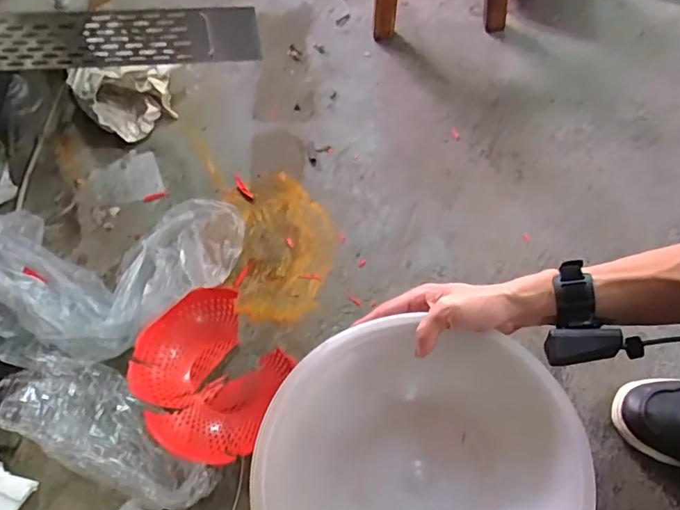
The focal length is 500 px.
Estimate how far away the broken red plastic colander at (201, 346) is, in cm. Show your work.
Endpoints: (149, 323), (252, 453)
Physical size ≈ 20.7 cm
Apparent size = √((252 - 149)² + (453 - 323)²) = 166 px
Distance from the camera = focal length · physical size / apparent size = 500 · 20.7 / 166 = 62.3 cm
